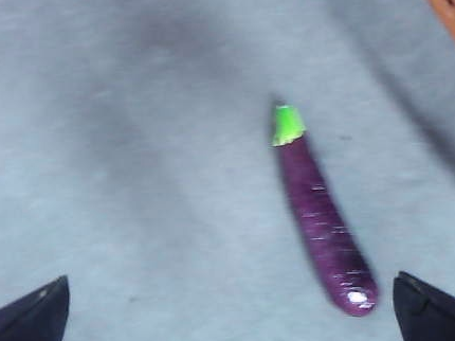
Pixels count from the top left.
Input: How much is the distance from the glossy dark-purple eggplant at x=324, y=220 to the grey worktop at x=98, y=151? Report lengths in cm. A rough figure will do. Reply in plain English.
Output: A straight line from the glossy dark-purple eggplant at x=324, y=220 to the grey worktop at x=98, y=151 would be 20 cm long.
Input: How far does the glossy dark-purple eggplant at x=324, y=220 extend at its longest? Report lengths in cm. A rough figure will do. Reply in plain English.
Output: The longest measurement of the glossy dark-purple eggplant at x=324, y=220 is around 18 cm.
Input: How wide must the gripper open to fit around the glossy dark-purple eggplant at x=324, y=220? Report lengths in cm. A rough figure will do. Reply in plain English.
Output: Width-wise, the glossy dark-purple eggplant at x=324, y=220 comes in at 3 cm.
Input: The grey worktop at x=98, y=151 is how far from the camera? Report lengths in cm. A rough figure will do. Reply in plain English.
Output: The grey worktop at x=98, y=151 lies at roughly 41 cm from the camera.
Input: I want to know how far the glossy dark-purple eggplant at x=324, y=220 is from the camera. Report lengths in cm. A rough figure will do. Reply in plain English.
Output: From the viewpoint of this photo, the glossy dark-purple eggplant at x=324, y=220 is 37 cm away.
